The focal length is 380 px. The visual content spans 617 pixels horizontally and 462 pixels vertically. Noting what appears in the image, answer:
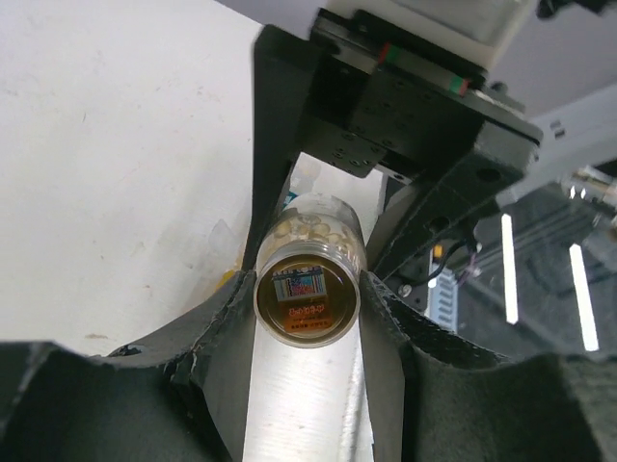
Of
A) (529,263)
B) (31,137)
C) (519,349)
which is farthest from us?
(529,263)

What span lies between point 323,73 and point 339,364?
29.9 centimetres

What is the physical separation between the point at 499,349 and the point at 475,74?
1.421ft

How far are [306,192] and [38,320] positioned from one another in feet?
0.948

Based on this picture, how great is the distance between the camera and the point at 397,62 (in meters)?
0.123

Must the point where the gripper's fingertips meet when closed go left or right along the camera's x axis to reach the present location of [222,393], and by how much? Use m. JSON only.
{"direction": "left", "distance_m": 0.021}

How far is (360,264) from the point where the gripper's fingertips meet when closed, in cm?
2.2

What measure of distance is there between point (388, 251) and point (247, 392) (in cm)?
8.4

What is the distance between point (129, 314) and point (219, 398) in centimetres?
27.4

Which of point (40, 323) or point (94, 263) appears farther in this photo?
point (94, 263)

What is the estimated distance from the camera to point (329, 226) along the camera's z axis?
0.161 m

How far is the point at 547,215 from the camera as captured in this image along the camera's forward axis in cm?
62.9

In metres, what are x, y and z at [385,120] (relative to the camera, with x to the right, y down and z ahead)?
(0.030, -0.045, 0.148)

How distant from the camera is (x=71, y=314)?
30.9cm

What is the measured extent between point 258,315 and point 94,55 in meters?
0.434

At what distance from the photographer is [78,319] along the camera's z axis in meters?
0.310

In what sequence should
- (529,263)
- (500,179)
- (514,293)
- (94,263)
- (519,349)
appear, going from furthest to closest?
(529,263) → (514,293) → (519,349) → (94,263) → (500,179)

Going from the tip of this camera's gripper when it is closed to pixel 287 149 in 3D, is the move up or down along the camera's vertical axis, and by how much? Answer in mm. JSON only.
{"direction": "up", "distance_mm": 52}

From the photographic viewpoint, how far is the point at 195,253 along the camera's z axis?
371 millimetres

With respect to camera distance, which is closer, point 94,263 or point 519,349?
point 94,263

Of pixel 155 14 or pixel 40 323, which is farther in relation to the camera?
pixel 155 14

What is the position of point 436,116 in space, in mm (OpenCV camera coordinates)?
(45, -42, 133)

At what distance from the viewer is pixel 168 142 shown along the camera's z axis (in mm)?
414

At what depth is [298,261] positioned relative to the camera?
13.7 centimetres

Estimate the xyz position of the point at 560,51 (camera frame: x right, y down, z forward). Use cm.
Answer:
(36.8, -26.9, 54.7)

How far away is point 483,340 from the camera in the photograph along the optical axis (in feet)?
1.516

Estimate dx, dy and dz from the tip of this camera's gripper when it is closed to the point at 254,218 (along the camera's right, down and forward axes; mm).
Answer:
(-25, -25, 25)
